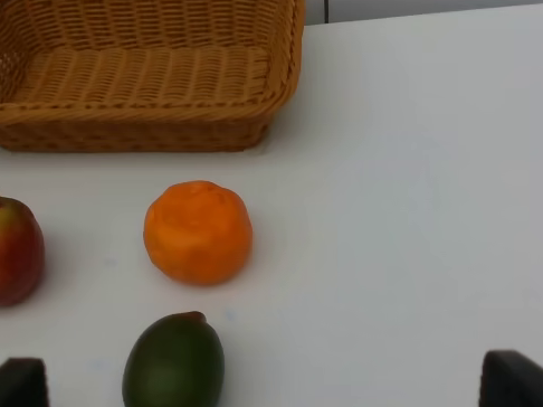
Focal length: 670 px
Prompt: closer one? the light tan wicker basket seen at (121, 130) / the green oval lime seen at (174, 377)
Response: The green oval lime.

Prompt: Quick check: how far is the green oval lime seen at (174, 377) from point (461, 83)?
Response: About 376 millimeters.

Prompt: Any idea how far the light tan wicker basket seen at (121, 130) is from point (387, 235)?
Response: About 220 millimeters.

